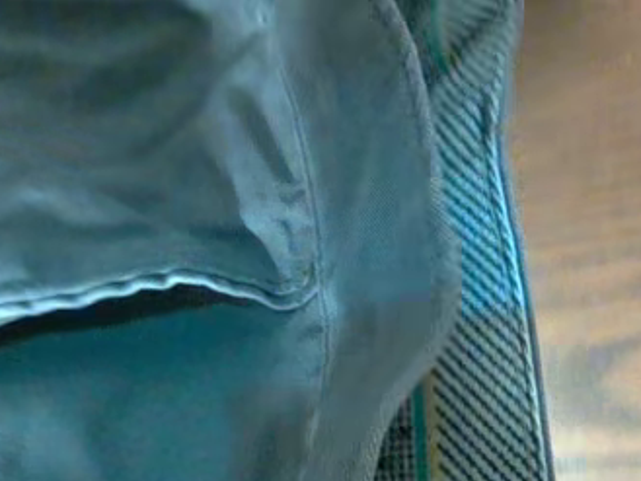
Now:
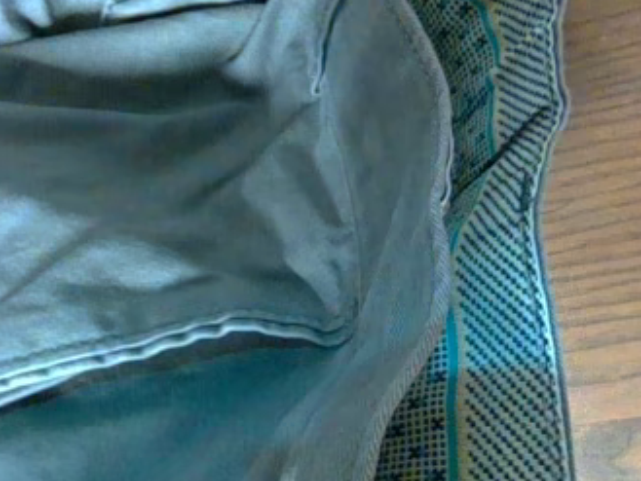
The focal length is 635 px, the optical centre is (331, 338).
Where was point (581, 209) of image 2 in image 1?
[561, 119]
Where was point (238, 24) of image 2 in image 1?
out of view
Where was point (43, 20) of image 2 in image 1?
out of view
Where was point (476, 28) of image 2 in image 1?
out of view
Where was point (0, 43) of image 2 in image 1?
out of view
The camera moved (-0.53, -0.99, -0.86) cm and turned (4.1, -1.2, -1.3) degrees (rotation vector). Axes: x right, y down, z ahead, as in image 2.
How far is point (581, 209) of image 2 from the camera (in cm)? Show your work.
Same point in image 1: (561, 119)
Lens distortion: small
With the camera's turn undone = (561, 119) rotated by (-4.1, 1.2, 1.3) degrees = (575, 173)
Shift in y = 173 - 209 = -36 px
Pixels from centre = 173 - 338 = -165 px
Depth = (focal length * move down - pixels from centre * move ahead) / shift = (635 * (-0.99) - (-165) * (-0.86)) / (-36) = (-628.65 - 141.9) / (-36) = -770.55 / (-36) = 21.4 cm
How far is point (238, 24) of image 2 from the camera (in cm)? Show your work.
Same point in image 1: out of view, so can't triangulate
Estimated depth ~ 18.5 cm
